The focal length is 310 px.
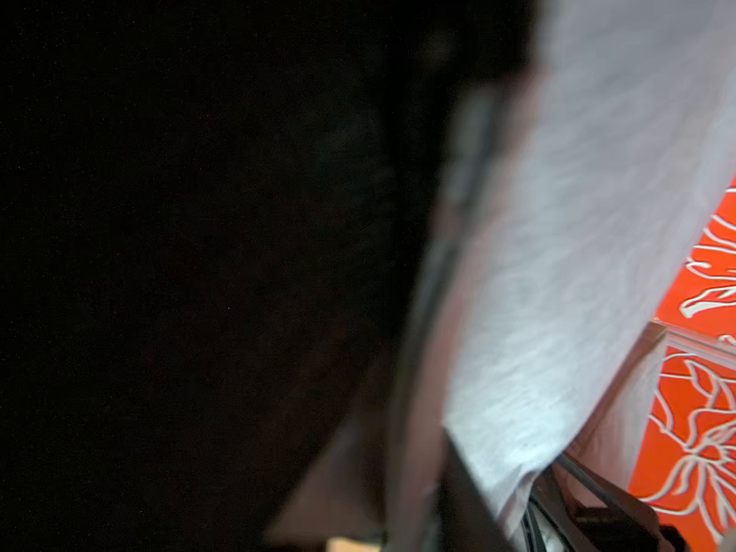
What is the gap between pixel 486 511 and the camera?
6.3cm

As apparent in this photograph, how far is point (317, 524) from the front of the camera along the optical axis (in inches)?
2.54

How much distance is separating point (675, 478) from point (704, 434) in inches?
4.13

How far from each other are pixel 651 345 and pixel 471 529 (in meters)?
0.513

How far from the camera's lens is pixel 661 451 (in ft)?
2.059

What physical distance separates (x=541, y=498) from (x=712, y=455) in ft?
2.152

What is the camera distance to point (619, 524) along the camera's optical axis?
0.720 ft

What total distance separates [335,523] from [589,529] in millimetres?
272

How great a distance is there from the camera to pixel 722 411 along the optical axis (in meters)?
0.607

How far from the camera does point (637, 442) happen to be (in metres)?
0.373

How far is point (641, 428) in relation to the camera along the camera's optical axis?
38.3 cm

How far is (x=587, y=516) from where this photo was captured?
0.232 metres

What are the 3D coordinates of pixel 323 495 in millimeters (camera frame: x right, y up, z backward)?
(-10, -45, -69)

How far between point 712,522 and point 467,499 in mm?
859

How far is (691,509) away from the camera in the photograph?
568 millimetres

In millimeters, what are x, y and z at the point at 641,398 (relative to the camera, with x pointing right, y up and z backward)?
(338, -141, -372)

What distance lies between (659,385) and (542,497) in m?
0.684

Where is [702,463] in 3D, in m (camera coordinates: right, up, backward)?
(0.657, -0.345, -0.588)
